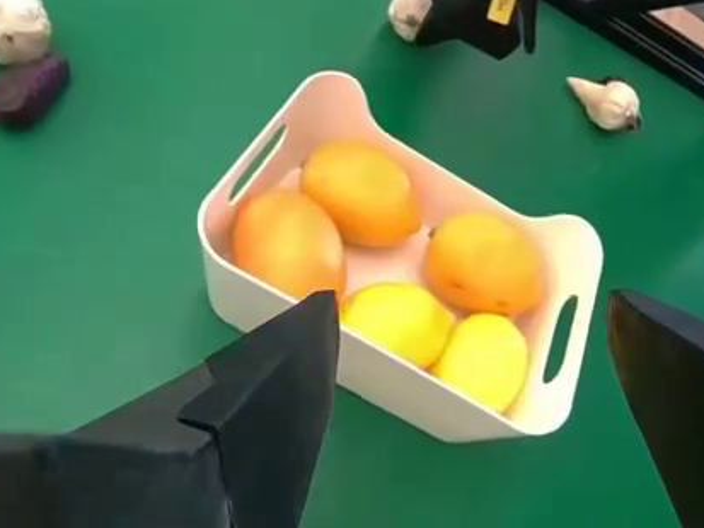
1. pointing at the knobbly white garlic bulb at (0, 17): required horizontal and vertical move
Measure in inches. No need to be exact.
Left 9 in / up 2 in
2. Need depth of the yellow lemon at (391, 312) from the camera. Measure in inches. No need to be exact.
Approximately 11 in
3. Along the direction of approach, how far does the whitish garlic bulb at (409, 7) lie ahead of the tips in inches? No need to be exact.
Approximately 15 in
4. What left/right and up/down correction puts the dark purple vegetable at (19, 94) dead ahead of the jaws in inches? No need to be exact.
Left 9 in / up 1 in
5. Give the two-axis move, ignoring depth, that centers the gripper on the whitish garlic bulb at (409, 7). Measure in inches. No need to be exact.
Left 1 in / up 3 in
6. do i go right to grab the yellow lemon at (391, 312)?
No
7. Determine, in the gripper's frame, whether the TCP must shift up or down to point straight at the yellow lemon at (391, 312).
Down
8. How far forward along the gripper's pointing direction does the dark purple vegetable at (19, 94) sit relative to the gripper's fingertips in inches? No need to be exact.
Approximately 8 in
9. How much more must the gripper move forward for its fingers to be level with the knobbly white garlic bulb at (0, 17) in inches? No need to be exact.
Approximately 9 in
